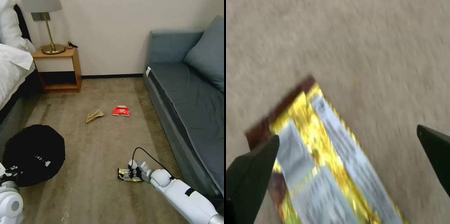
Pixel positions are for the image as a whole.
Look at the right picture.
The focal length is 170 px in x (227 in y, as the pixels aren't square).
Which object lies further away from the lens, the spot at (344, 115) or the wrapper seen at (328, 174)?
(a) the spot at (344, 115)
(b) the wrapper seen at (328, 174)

a

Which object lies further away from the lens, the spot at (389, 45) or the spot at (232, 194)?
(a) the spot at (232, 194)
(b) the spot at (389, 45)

b

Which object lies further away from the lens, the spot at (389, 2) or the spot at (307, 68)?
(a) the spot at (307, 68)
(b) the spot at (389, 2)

b

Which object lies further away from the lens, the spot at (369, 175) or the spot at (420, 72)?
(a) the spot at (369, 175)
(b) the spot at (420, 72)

b

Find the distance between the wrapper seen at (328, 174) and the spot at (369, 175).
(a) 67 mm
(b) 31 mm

b

